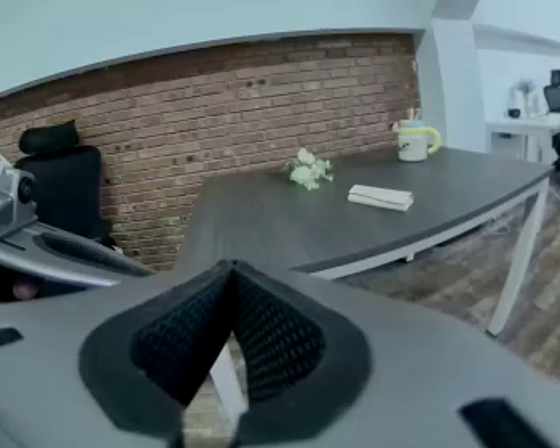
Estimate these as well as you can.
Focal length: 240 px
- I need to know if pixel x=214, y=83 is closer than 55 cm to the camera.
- no
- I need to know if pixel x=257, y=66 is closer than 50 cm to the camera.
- no
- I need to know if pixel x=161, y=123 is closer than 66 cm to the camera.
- no
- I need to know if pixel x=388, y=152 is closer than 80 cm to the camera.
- no
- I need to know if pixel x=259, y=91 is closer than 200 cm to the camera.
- yes
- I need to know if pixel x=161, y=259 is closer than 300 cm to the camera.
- yes
